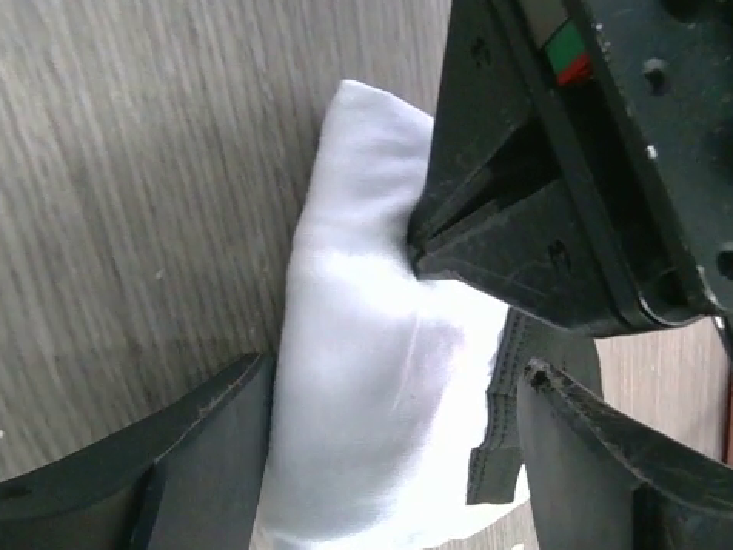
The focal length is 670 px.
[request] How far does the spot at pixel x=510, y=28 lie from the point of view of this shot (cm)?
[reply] 8.1
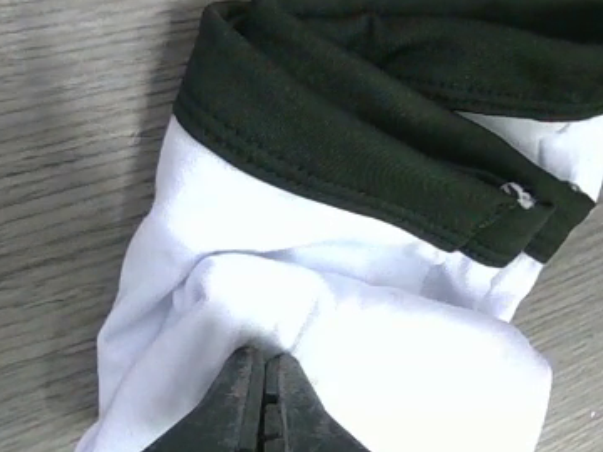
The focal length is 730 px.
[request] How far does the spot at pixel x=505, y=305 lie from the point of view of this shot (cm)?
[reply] 17.3
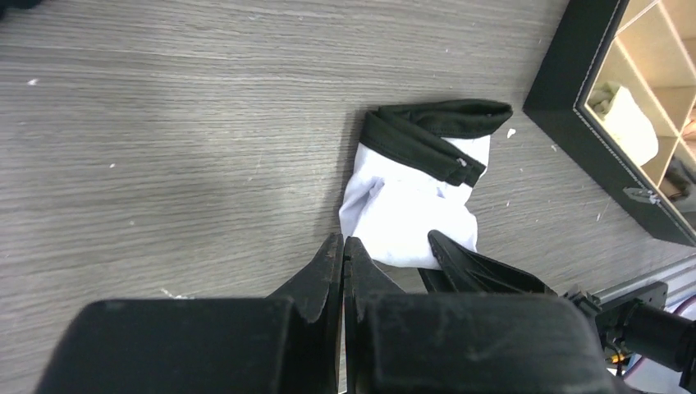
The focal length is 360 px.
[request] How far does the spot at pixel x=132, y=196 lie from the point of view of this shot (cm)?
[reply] 17.9
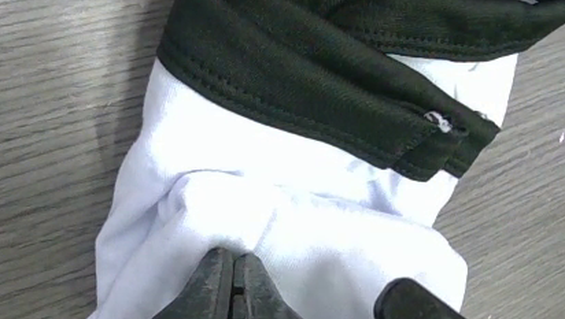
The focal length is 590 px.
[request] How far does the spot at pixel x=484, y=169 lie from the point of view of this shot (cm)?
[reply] 21.8
